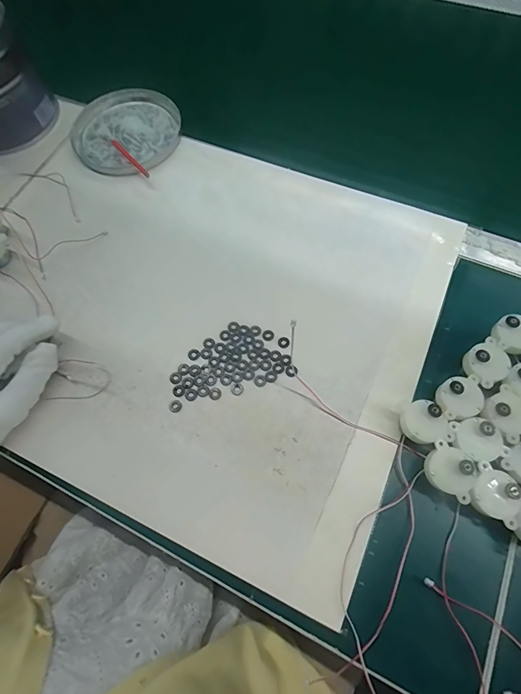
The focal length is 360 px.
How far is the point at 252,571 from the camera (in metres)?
0.261

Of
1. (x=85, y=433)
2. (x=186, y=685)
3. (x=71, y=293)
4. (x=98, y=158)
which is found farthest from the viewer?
(x=98, y=158)

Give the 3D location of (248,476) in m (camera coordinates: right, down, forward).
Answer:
(-0.009, 0.102, 0.285)

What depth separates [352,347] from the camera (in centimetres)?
33.0

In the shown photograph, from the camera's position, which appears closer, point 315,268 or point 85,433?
point 85,433

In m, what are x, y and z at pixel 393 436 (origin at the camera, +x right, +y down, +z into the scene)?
(0.109, 0.073, 0.295)

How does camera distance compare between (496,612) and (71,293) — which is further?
(71,293)

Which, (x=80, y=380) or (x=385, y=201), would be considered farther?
(x=385, y=201)

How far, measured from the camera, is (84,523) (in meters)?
0.403

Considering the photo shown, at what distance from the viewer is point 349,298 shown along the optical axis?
356 millimetres

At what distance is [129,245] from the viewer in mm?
376

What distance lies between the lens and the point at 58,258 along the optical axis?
370 mm

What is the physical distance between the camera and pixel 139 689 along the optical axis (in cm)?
22.1

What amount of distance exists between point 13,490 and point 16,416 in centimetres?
29.5

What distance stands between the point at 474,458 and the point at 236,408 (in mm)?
184

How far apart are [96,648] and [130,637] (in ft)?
0.073

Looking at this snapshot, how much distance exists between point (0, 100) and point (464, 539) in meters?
0.599

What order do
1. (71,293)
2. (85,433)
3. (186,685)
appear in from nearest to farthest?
(186,685) → (85,433) → (71,293)

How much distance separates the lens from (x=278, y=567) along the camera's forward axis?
0.859ft

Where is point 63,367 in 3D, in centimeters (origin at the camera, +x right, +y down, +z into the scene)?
(-17.2, 1.8, 31.5)

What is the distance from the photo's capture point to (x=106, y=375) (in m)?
0.322

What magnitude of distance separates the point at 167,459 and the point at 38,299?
195mm

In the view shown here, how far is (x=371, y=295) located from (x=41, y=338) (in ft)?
0.990
